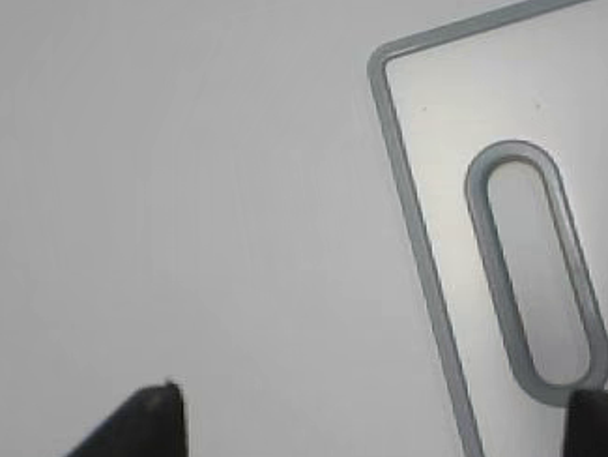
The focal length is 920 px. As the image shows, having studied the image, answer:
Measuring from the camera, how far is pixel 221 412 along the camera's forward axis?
41.2cm

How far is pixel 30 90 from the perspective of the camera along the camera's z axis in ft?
1.478

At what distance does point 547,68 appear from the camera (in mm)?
377

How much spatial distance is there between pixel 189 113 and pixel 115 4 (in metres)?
0.066

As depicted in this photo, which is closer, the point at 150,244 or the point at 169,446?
the point at 169,446

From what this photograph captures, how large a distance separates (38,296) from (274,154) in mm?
132

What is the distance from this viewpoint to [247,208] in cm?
41.5

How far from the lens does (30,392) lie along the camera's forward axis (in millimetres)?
439

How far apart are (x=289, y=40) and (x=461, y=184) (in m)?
0.103

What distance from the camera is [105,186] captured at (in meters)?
0.436

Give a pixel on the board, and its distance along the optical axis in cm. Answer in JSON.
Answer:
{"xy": [577, 34], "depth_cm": 37.4}

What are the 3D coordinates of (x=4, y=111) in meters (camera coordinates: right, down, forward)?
(-0.144, -0.057, 0.454)

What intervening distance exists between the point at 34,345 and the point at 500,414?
0.714 ft

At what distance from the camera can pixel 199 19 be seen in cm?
42.8

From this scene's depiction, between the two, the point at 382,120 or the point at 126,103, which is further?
the point at 126,103

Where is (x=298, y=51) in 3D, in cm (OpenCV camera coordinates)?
(-0.2, -8.0, 41.3)

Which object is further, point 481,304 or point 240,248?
point 240,248

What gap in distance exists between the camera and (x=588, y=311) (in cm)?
36.4
